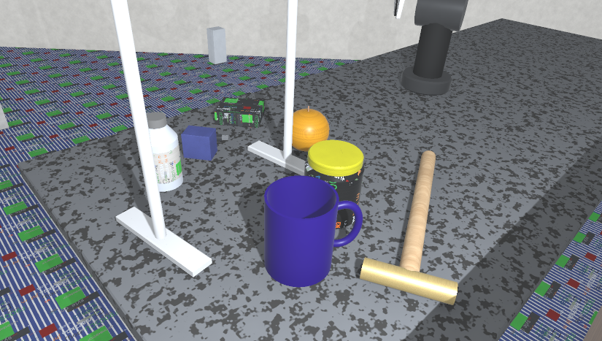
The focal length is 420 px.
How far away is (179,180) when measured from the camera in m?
0.660

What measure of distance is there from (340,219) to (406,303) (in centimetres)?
14.2

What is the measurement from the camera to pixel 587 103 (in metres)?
1.035

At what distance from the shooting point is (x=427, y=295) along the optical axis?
0.484 metres

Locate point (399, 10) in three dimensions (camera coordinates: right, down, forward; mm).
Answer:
(127, -206, 538)

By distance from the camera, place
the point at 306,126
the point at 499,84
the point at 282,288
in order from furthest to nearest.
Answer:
1. the point at 499,84
2. the point at 306,126
3. the point at 282,288

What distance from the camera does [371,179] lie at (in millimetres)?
705

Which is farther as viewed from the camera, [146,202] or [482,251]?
[146,202]

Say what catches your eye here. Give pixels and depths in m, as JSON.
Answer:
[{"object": "bottle", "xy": [165, 152], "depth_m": 0.615}, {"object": "hammer", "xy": [413, 248], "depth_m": 0.530}, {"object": "block", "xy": [199, 142], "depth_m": 0.712}, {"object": "box", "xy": [239, 112], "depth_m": 0.834}]

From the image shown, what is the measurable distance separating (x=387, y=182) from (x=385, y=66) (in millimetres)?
595

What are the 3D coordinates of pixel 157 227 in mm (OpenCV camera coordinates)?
(-182, 72, 531)

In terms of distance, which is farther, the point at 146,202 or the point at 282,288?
the point at 146,202

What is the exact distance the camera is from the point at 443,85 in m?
1.016

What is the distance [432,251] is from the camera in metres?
0.564

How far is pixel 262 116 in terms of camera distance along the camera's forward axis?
87.6cm

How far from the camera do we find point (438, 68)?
101.7cm

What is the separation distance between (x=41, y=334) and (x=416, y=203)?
1447 mm

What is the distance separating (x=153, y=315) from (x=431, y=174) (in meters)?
0.464
